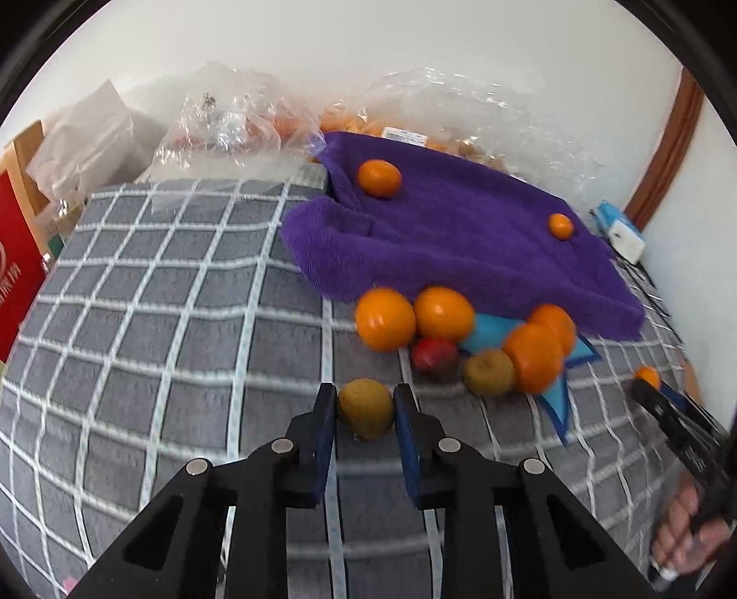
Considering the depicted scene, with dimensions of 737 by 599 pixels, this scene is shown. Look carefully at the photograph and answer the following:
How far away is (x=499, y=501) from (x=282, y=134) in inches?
12.69

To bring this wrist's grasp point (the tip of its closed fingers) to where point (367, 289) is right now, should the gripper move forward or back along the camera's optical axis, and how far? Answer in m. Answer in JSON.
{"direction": "forward", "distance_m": 0.029}

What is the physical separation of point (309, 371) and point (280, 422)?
30mm

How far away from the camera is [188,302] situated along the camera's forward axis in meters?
0.143

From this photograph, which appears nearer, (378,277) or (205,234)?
(378,277)

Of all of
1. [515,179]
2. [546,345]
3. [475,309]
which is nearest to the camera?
[546,345]

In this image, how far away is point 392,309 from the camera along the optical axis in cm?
13.8

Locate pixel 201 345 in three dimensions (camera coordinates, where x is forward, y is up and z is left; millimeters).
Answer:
(129, -13, 84)

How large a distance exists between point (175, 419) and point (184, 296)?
0.076 metres

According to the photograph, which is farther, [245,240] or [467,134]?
[467,134]

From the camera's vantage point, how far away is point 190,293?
14.6cm

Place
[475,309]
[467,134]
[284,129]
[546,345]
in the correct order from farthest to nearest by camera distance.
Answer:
1. [467,134]
2. [284,129]
3. [475,309]
4. [546,345]

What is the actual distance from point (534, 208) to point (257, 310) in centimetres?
35.8

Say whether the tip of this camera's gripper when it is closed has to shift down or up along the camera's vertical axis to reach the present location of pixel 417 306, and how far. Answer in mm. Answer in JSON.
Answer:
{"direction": "up", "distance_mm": 42}

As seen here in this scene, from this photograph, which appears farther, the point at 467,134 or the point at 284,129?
the point at 467,134

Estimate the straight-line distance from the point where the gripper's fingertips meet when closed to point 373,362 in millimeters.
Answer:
20

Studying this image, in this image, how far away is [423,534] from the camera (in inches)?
3.71

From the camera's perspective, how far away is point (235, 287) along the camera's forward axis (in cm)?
15.4

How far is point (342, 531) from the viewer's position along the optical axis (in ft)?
0.298

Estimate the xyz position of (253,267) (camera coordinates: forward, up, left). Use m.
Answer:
(0.163, 0.032, 0.069)

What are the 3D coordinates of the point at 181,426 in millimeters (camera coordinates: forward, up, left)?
(102, -49, 83)

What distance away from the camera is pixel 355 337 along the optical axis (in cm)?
15.3

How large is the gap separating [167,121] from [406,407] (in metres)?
0.581

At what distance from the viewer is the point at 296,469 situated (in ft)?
0.231

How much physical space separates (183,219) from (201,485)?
20.1cm

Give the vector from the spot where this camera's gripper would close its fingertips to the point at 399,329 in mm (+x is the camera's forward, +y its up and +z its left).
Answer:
(7, 30, -17)

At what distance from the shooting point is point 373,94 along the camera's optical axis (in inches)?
11.62
